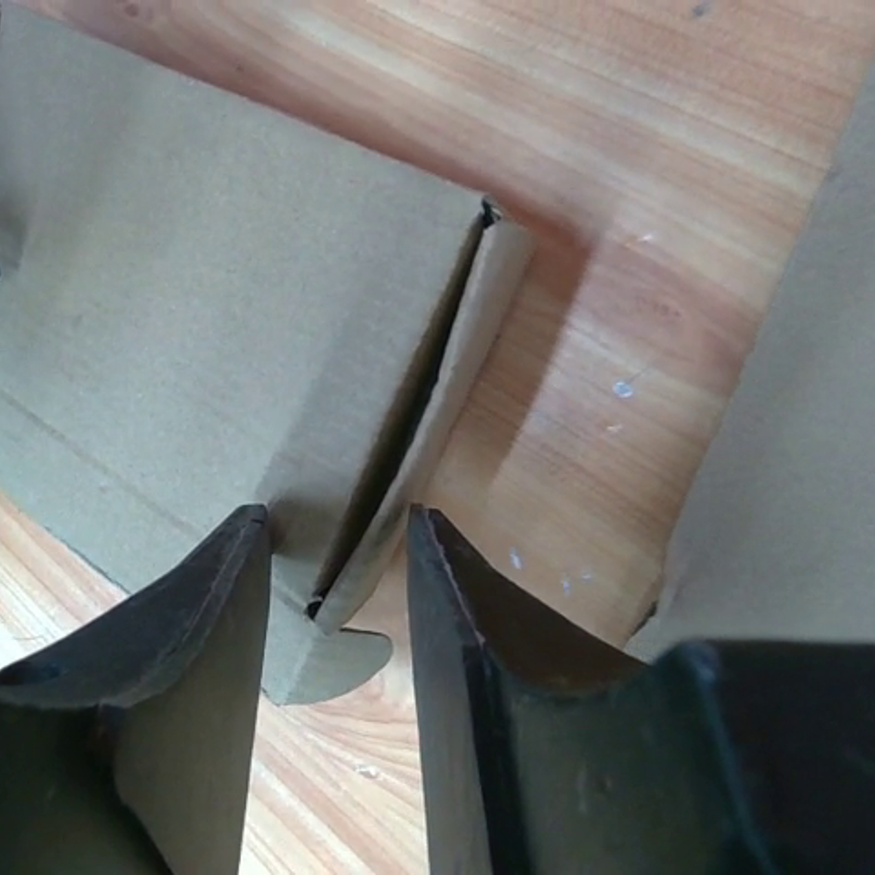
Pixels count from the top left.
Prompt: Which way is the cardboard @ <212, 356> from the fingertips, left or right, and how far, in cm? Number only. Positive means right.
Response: -2

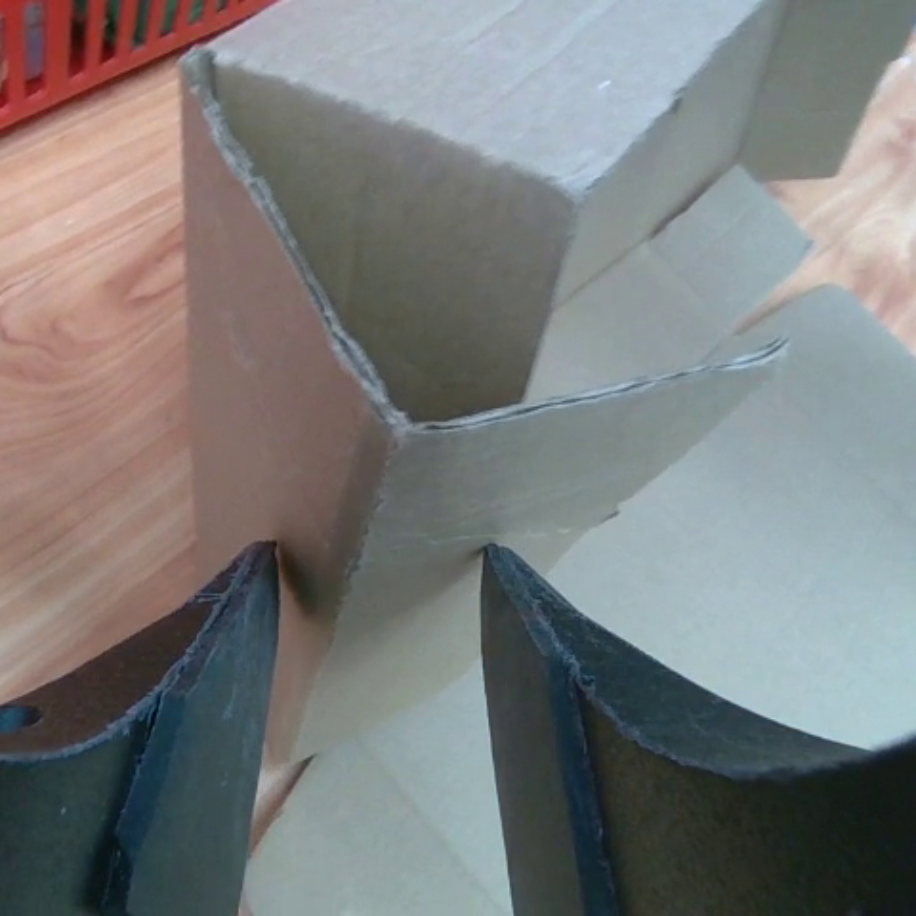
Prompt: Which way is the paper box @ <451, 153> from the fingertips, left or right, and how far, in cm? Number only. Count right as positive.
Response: +1

